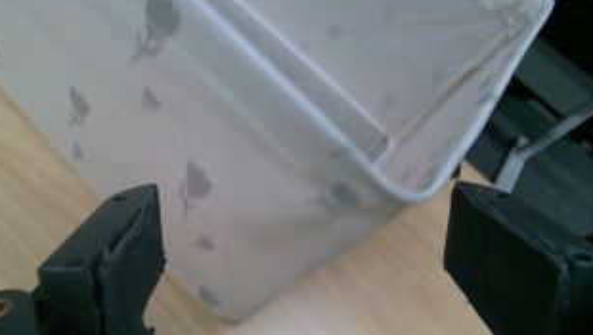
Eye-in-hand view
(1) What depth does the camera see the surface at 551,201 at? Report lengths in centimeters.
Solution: about 179.1 centimeters
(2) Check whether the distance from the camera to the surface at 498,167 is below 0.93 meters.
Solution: no
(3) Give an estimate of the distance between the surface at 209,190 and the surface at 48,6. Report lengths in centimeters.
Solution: about 12.2 centimeters
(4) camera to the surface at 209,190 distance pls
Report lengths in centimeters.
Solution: about 19.9 centimeters
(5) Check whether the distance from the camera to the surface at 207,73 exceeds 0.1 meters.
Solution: yes
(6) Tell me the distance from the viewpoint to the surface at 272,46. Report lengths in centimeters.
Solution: about 45.9 centimeters
